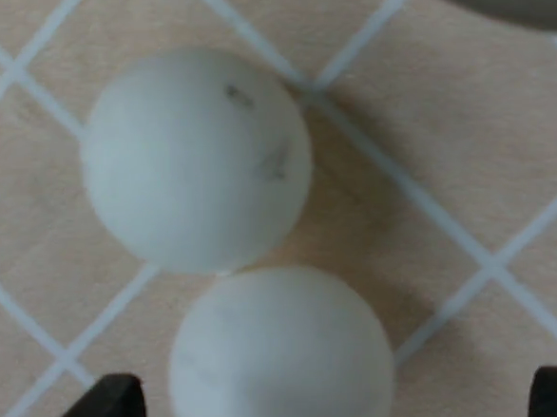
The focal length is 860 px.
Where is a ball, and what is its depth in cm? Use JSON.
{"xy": [279, 367], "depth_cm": 13.1}
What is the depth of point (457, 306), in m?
0.16
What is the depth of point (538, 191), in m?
0.15
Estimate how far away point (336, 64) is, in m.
0.16
